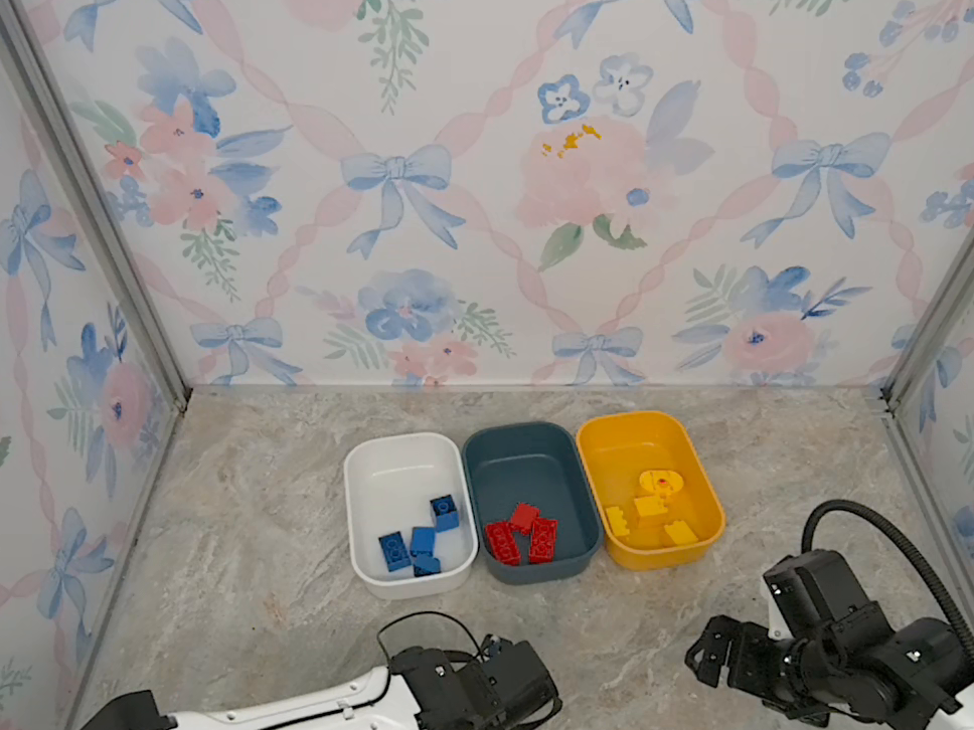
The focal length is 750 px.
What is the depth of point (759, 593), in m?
1.000
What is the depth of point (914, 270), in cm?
109.3
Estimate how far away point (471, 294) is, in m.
1.129
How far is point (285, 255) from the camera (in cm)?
107.6
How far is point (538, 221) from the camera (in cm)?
104.0
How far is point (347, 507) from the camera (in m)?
1.004
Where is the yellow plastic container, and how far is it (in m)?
(656, 502), 1.052 m
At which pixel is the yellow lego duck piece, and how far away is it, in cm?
(657, 487), 107.0 cm
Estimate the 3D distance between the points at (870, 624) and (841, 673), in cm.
5.3
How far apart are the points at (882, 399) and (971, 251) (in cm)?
28.7
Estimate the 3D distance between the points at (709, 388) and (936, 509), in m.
0.385
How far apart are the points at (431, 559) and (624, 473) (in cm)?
30.5
